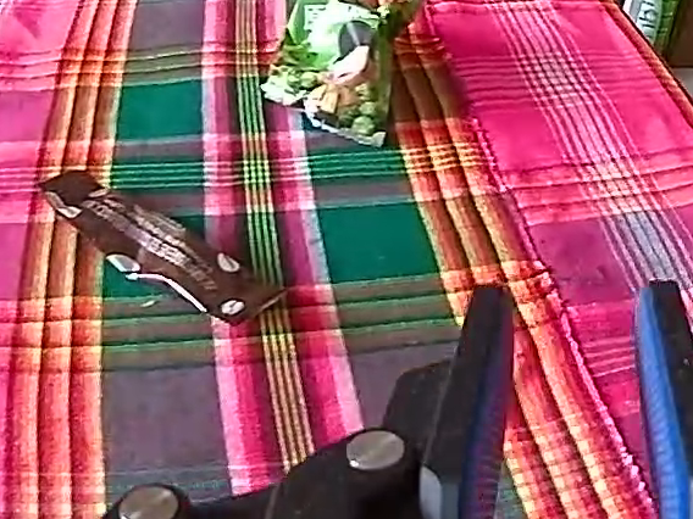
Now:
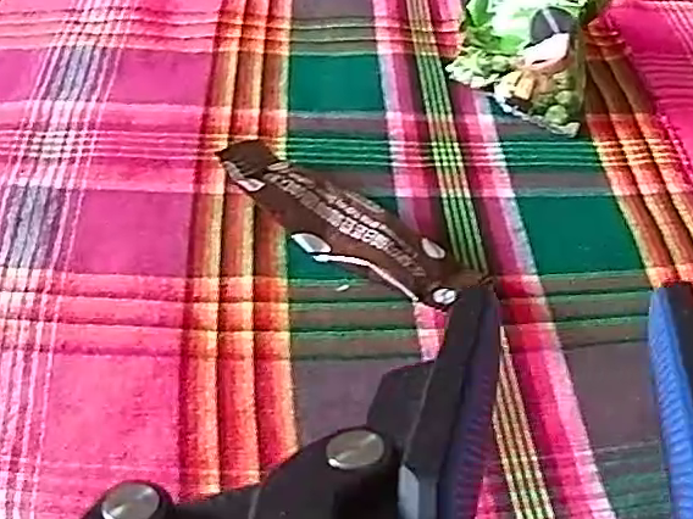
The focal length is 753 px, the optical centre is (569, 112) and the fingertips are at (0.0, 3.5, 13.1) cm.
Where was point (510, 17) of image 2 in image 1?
[324, 33]
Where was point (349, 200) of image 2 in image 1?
[155, 221]
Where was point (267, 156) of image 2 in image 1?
[90, 184]
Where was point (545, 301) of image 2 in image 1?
[335, 308]
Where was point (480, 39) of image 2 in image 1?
[294, 57]
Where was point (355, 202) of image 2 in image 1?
[160, 223]
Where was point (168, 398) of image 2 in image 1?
out of view
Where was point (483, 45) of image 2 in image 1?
[296, 63]
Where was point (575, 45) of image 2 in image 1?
[376, 56]
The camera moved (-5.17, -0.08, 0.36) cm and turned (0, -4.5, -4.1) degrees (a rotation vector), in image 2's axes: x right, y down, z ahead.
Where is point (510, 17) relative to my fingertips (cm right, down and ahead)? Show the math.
Same point in image 1: (324, 33)
Lens distortion: too large to triangulate
Depth ≈ 30.1 cm
Right of the camera = (x - centre x) · depth / focal length = (510 - 569) · 30.1 / 753 = -2.4 cm
Down from the camera = (y - centre y) · depth / focal length = (17 - 112) · 30.1 / 753 = -3.8 cm
From the fingertips = (right, down, depth) - fingertips = (-2.4, -3.8, 30.1) - (0.0, 3.5, 13.1) = (-2.4, -7.3, 17.0) cm
Is that point where the fingertips would close? no
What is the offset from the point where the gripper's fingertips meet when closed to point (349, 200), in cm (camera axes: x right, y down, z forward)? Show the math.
Same point in image 1: (155, 221)
Lens distortion: too large to triangulate
Depth ≈ 22.1 cm
Right of the camera ≈ -6.7 cm
Down from the camera ≈ 2.7 cm
From the fingertips = (right, down, depth) - fingertips = (-6.7, 2.7, 22.1) - (0.0, 3.5, 13.1) = (-6.7, -0.8, 9.0) cm
Is that point where the fingertips would close? no
